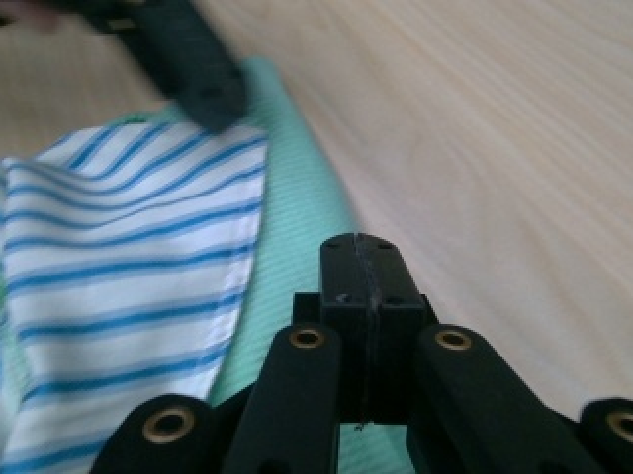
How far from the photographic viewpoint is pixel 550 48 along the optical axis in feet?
0.68

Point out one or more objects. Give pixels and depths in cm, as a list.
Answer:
- ribbed green hem (289,198): 16.7 cm

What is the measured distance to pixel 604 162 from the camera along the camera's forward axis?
16.9 centimetres

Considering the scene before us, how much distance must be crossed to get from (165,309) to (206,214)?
44 mm

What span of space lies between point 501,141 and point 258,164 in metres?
0.10

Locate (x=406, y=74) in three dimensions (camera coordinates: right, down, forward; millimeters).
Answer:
(43, -78, 204)

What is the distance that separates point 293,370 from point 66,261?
112mm

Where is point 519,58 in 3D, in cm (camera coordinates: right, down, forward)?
(9.7, -8.5, 20.5)

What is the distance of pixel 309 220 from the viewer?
16.1 cm

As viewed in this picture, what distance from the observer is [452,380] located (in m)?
0.06

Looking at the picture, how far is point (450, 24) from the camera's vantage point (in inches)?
8.72

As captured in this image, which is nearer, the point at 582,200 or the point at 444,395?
the point at 444,395

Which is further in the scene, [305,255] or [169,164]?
[169,164]

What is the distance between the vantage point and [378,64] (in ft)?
0.69

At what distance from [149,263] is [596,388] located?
146mm

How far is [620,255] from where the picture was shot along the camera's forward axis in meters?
0.15

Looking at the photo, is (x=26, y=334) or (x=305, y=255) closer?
(x=26, y=334)

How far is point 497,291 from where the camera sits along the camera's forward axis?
14.5cm
